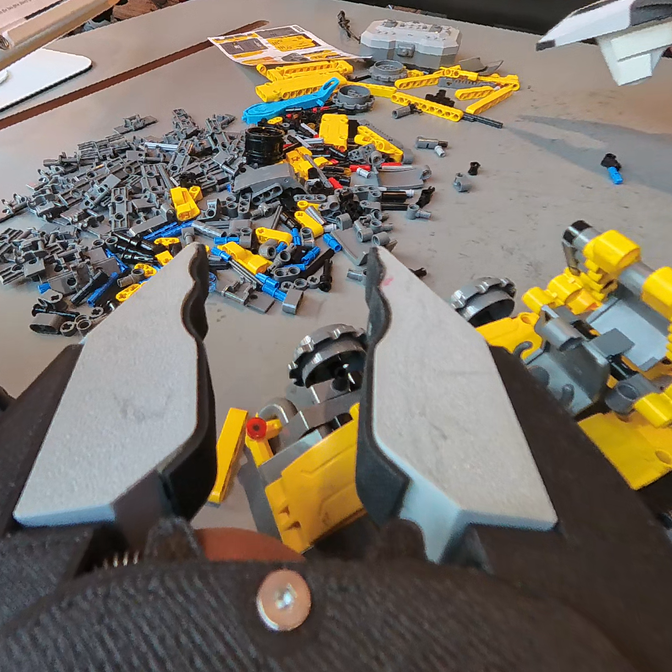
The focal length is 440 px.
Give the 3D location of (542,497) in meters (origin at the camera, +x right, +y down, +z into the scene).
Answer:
(0.029, 0.022, 0.071)

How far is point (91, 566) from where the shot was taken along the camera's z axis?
2.28 inches

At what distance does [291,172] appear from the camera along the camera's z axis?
296 mm

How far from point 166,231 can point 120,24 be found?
49.0 centimetres

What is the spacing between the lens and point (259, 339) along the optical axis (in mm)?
231

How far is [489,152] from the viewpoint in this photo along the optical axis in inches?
14.49

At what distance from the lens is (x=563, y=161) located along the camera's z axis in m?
0.36

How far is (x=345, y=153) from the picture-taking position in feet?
1.10

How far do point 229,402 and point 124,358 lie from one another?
125mm

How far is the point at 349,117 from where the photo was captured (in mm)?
394

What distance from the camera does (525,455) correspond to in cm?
7.6

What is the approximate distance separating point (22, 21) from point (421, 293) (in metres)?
0.42

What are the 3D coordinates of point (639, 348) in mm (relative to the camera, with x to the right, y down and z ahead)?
(93, 2, 150)

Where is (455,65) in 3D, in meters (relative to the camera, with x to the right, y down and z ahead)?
(0.133, -0.311, 0.488)

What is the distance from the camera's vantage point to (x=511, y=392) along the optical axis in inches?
3.41
